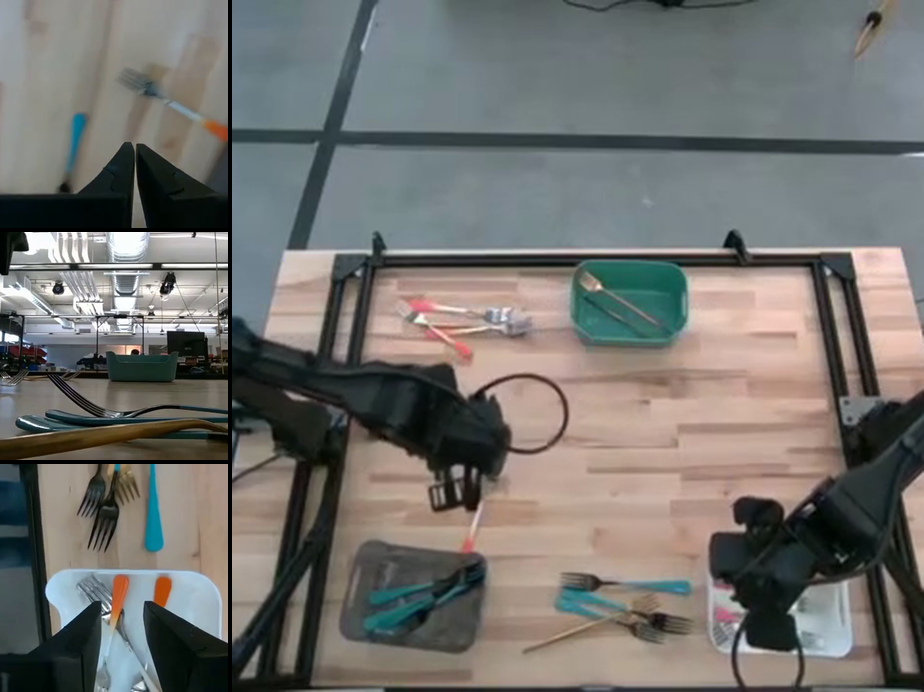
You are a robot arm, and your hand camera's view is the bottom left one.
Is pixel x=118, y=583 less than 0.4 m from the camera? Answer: yes
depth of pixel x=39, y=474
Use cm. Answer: 25.8 cm
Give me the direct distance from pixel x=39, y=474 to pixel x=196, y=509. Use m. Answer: 0.195 m
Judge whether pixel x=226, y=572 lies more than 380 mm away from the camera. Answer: no
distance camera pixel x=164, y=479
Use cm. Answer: 22.5 cm
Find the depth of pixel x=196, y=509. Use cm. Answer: 22.1 cm
